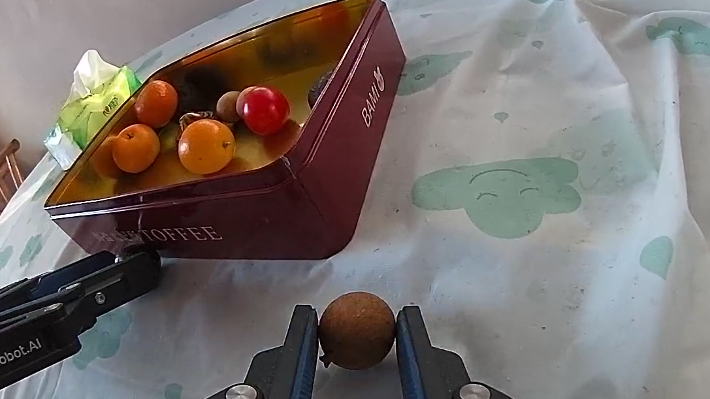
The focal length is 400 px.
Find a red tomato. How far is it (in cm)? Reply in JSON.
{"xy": [265, 108], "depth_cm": 24.0}
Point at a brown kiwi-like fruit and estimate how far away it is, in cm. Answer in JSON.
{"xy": [356, 330], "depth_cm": 11.3}
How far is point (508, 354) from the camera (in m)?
0.113
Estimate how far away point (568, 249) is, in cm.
12.6
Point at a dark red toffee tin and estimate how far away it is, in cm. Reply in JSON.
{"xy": [290, 194], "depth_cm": 14.3}
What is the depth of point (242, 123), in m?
0.281
